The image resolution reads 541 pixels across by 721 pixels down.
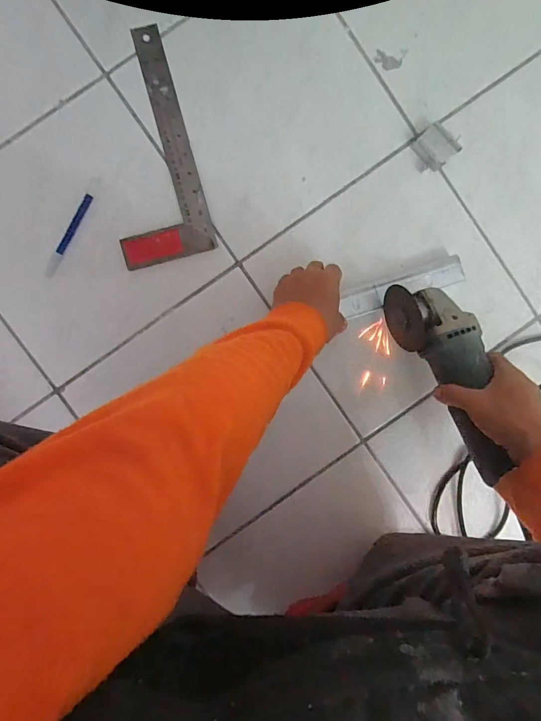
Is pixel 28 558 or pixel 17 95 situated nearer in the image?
pixel 28 558

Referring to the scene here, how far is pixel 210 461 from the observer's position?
0.21 m

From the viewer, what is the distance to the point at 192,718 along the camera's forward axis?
12.9 centimetres

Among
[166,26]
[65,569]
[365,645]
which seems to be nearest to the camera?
[65,569]

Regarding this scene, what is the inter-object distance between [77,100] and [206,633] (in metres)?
0.62

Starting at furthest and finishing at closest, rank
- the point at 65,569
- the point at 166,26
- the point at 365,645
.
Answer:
the point at 166,26 → the point at 365,645 → the point at 65,569

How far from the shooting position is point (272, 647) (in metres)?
0.16

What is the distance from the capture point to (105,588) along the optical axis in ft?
0.42

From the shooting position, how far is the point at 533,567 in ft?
0.73

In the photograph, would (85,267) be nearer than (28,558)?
No

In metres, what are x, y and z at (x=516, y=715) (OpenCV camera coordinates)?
(0.093, 0.133, 0.148)

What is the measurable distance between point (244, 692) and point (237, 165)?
0.54 metres

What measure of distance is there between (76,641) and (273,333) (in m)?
0.27

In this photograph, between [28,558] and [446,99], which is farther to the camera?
[446,99]

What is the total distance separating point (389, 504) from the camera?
557 mm

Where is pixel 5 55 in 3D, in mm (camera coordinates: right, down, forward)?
(-351, -404, 522)

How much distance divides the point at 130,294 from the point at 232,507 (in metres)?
0.32

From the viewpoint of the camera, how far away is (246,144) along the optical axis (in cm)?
52.1

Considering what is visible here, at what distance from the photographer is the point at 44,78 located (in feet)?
1.73

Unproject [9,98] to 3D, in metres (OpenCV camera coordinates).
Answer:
(-0.347, -0.349, 0.524)

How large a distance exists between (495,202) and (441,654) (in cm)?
57.0

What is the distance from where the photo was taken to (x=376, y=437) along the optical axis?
0.56 meters

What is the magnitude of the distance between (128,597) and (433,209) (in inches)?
22.59
